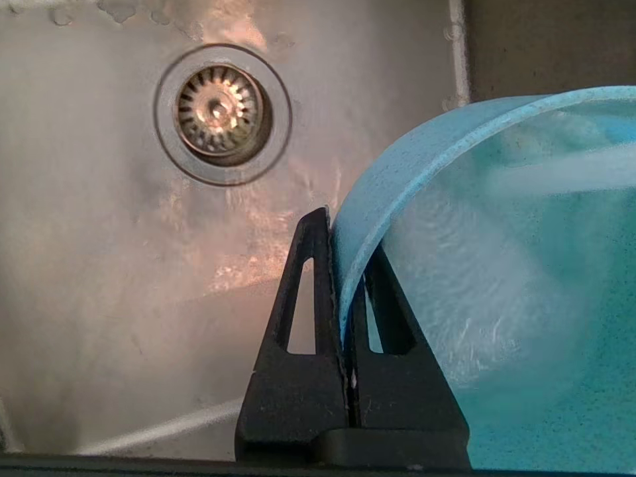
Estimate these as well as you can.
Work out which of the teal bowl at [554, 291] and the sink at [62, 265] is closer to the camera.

the teal bowl

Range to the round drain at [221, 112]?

36.1cm

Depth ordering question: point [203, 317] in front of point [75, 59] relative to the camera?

no

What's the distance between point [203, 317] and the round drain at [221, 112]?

18.0cm

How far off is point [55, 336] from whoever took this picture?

34.1cm

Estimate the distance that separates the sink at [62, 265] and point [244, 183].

16.3cm

